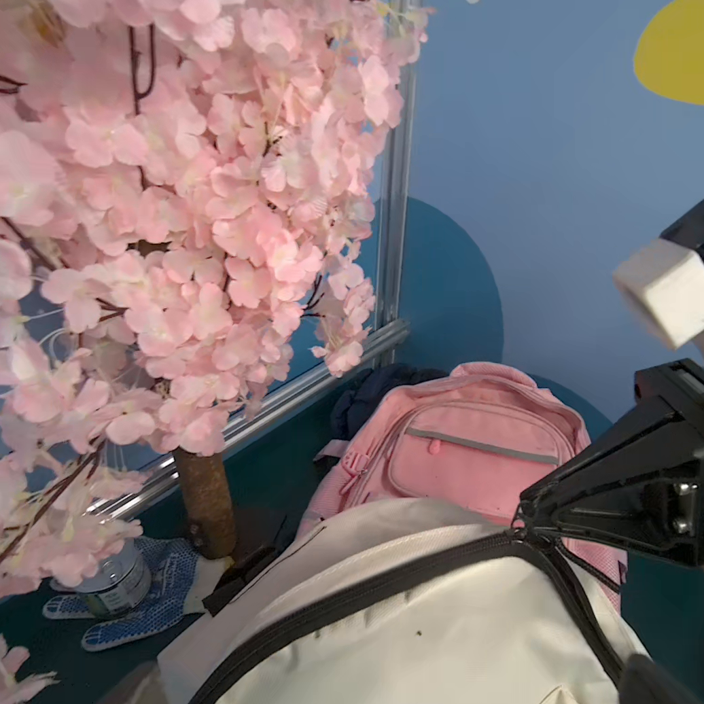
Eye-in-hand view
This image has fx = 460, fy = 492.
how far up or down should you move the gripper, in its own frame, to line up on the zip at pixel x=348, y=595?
Down 8.8 centimetres.
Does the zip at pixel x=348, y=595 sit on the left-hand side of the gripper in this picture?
Yes.
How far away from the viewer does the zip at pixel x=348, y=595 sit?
21.6 centimetres.
